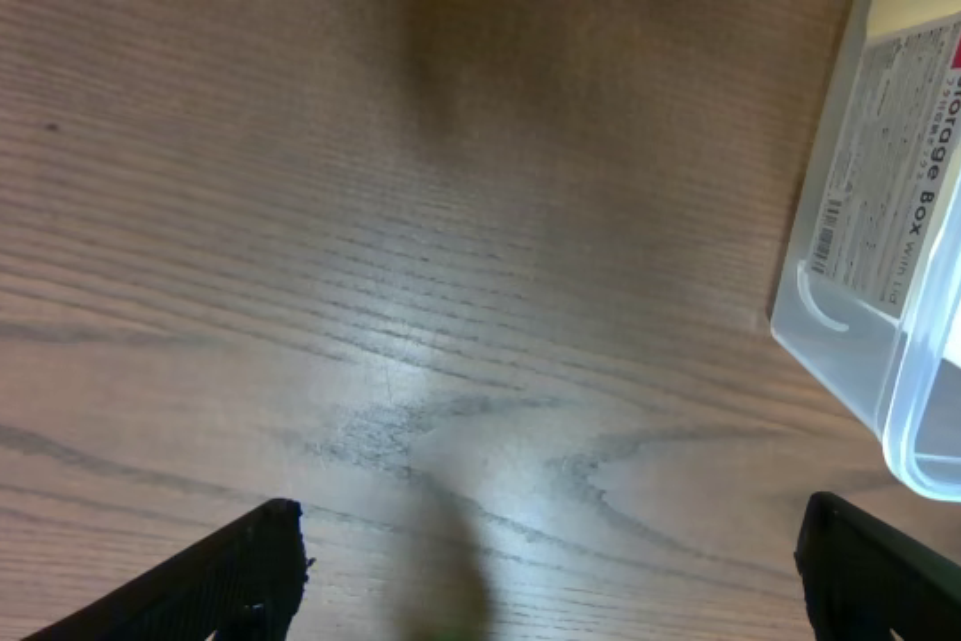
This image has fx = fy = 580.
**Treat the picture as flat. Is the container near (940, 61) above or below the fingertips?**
above

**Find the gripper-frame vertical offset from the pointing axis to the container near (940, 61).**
up by 6.7 centimetres

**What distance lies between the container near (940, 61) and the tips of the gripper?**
16.1 centimetres

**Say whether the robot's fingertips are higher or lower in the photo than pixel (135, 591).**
higher

